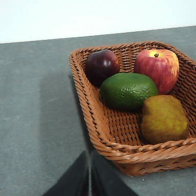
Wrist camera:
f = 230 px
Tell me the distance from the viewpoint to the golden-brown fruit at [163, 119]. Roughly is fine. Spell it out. Two hundred sixty-two millimetres
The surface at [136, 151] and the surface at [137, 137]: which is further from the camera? The surface at [137, 137]
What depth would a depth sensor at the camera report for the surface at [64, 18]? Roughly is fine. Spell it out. Six hundred seventy-five millimetres
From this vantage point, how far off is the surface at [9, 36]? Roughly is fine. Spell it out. Six hundred sixty-five millimetres
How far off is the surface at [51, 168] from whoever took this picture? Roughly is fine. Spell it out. Two hundred seventy-one millimetres
